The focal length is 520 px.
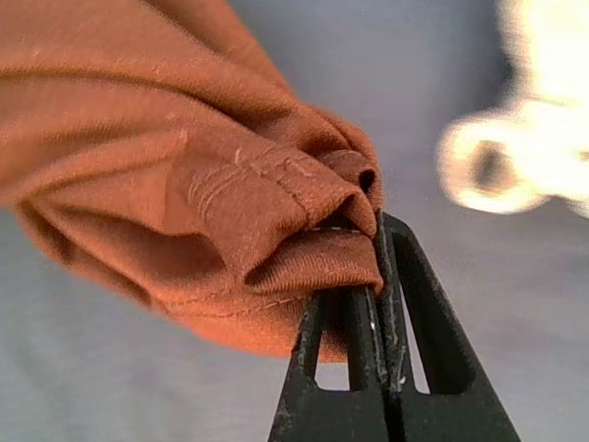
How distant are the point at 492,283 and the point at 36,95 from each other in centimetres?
19.8

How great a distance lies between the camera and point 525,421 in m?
0.244

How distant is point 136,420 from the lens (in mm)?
267

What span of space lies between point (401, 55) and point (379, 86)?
0.052 feet

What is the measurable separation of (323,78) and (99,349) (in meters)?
0.168

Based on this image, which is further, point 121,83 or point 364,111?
point 364,111

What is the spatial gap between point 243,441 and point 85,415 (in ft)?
0.267

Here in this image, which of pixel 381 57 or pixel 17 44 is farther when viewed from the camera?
pixel 381 57

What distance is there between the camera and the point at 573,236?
23.3cm

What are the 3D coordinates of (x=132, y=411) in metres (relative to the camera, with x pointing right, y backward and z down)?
(-0.082, -0.266, 0.096)

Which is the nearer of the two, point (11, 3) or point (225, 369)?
point (11, 3)

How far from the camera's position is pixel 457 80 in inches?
8.78

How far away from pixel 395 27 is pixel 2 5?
14.4 centimetres

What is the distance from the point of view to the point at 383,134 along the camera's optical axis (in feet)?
0.756

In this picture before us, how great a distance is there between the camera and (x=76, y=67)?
0.484 feet

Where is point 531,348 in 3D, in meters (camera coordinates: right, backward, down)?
(0.113, -0.241, 0.061)

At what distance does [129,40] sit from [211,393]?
0.581 feet

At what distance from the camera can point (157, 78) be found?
145mm

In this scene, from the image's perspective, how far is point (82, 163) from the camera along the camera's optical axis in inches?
5.89

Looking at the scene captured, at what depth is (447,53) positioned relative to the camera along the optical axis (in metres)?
0.220

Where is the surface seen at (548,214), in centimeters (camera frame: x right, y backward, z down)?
(11.7, -23.3, -0.3)
